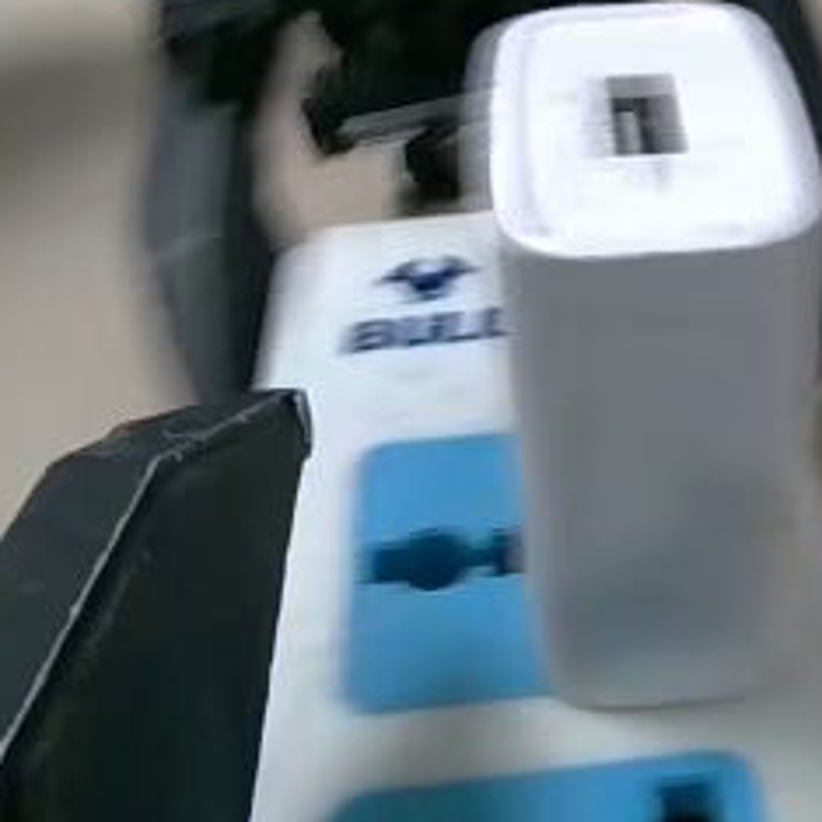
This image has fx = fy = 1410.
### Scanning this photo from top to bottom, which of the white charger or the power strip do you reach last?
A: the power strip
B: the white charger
A

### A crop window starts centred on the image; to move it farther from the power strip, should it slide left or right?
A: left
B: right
A

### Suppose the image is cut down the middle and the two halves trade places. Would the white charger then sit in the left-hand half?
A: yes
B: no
A

